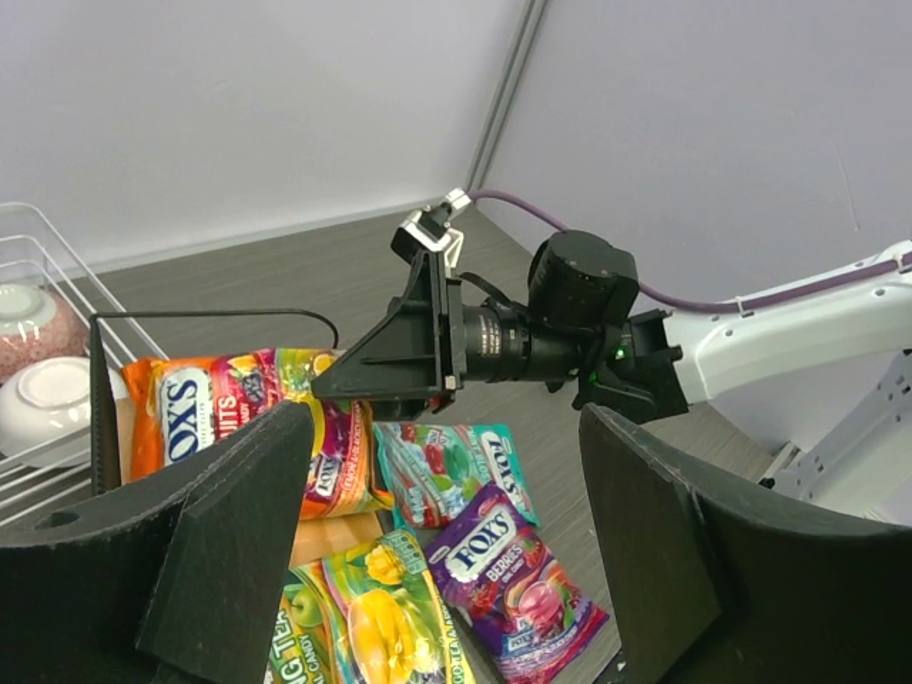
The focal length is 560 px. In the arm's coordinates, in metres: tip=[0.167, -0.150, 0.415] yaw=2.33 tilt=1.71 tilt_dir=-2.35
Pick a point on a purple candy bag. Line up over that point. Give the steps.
Purple candy bag: pixel (495, 570)
Going straight down, the gripper lands at: (339, 668)
Offset right in the picture ≈ 0.143 m
Offset up in the picture ≈ 0.140 m
Picture right, in the arm's axes = (cos(yaw), sin(yaw)) = (cos(2.33), sin(2.33)) = (-0.688, 0.725)
Picture up, in the arm's axes = (-sin(yaw), cos(yaw)) = (-0.725, -0.688)
Move = offset right × picture right + offset up × picture up = 0.143 × (-0.688, 0.725) + 0.140 × (-0.725, -0.688) = (-0.200, 0.007) m
New position = tip + move = (0.167, -0.150) + (-0.200, 0.007) = (-0.033, -0.143) m
Length of the move = √((-0.200)² + 0.007²) = 0.200 m
Lined up before the move (within 0.02 m)? 0.200 ≥ 0.02, so no
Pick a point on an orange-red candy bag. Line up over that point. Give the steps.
Orange-red candy bag: pixel (191, 402)
Going straight down, the gripper lands at: (339, 668)
Offset right in the picture ≈ -0.118 m
Offset up in the picture ≈ 0.145 m
Picture right, in the arm's axes = (cos(yaw), sin(yaw)) = (cos(2.33), sin(2.33)) = (-0.688, 0.725)
Picture up, in the arm's axes = (-sin(yaw), cos(yaw)) = (-0.725, -0.688)
Move = offset right × picture right + offset up × picture up = -0.118 × (-0.688, 0.725) + 0.145 × (-0.725, -0.688) = (-0.024, -0.185) m
New position = tip + move = (0.167, -0.150) + (-0.024, -0.185) = (0.143, -0.335) m
Length of the move = √((-0.024)² + (-0.185)²) = 0.187 m
Lined up before the move (within 0.02 m)? 0.187 ≥ 0.02, so no
